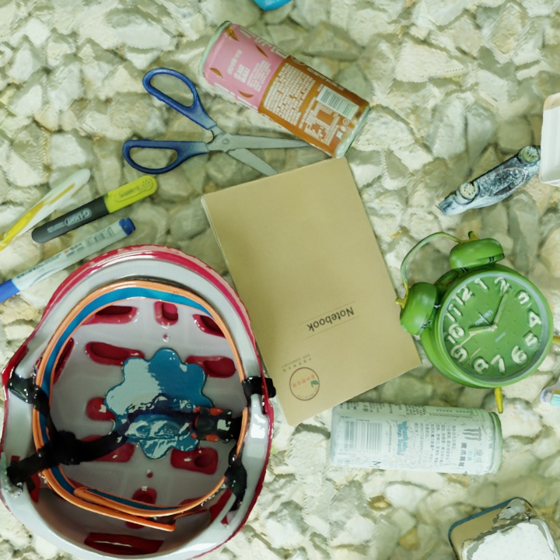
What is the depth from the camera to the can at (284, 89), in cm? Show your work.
Opposite edges: (208, 44), (358, 134)
Actual size parallel to the image plane ≈ 15.4 cm
Size in the image = √((358 − 208)² + (134 − 44)²) = 175 px
Focal length ≈ 710 px
Distance = focal length × actual size ÷ size in the image = 710 × 15.4 ÷ 175 = 62.5 cm
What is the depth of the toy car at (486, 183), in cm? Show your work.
Opposite edges: (441, 212), (540, 153)
Actual size parallel to the image plane ≈ 10.3 cm
Size in the image = √((540 − 441)² + (212 − 153)²) = 115 px
Distance = focal length × actual size ÷ size in the image = 710 × 10.3 ÷ 115 = 63.6 cm
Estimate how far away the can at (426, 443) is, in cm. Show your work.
Opposite edges: (330, 433), (502, 443)
Actual size parallel to the image plane ≈ 15.3 cm
Size in the image = √((502 − 330)² + (443 − 433)²) = 172 px
Distance = focal length × actual size ÷ size in the image = 710 × 15.3 ÷ 172 = 63.2 cm
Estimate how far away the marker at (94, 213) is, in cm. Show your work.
Opposite edges: (32, 239), (156, 180)
Actual size parallel to the image plane ≈ 12.5 cm
Size in the image = √((156 − 32)² + (239 − 180)²) = 137 px
Distance = focal length × actual size ÷ size in the image = 710 × 12.5 ÷ 137 = 64.8 cm
